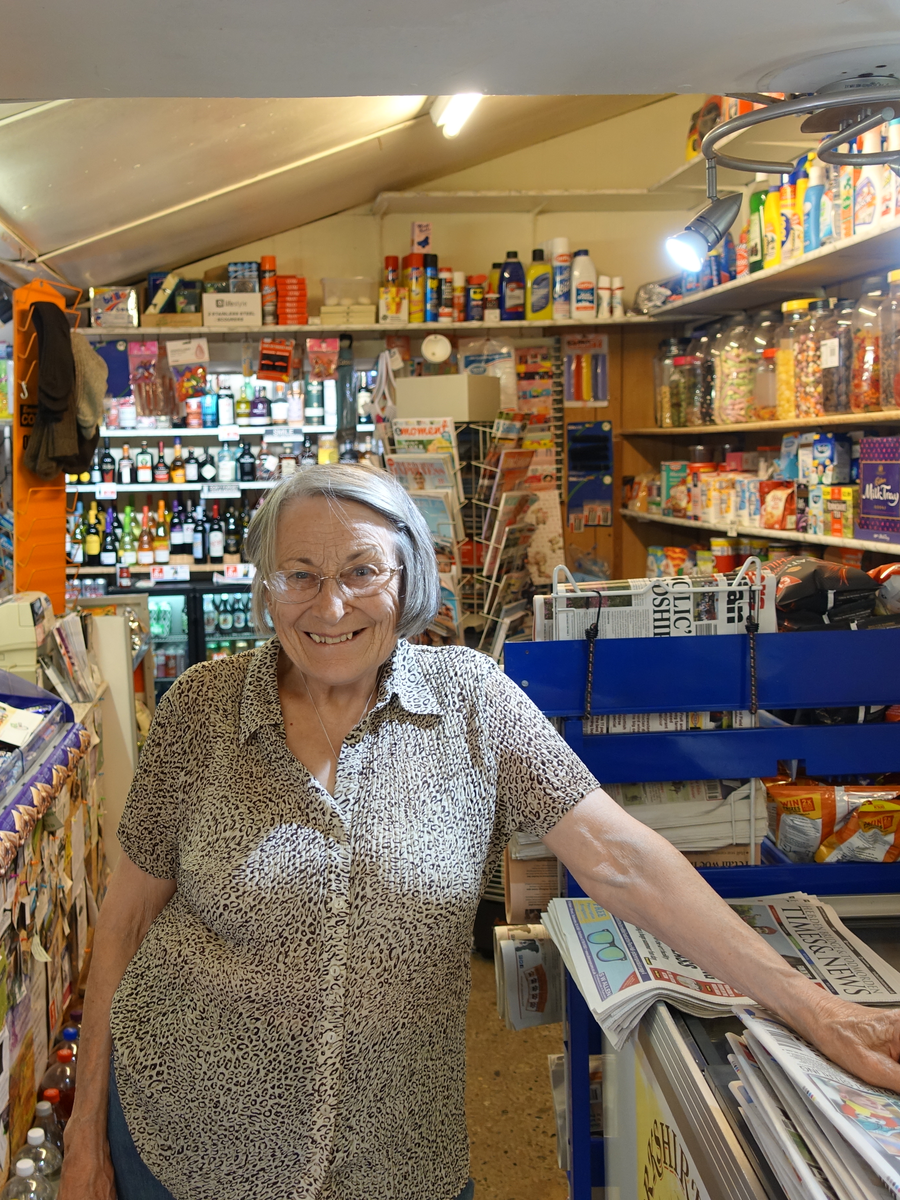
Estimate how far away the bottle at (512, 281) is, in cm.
395.0
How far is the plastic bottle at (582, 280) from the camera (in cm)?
395.0
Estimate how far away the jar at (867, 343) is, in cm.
249.4
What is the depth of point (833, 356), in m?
2.609
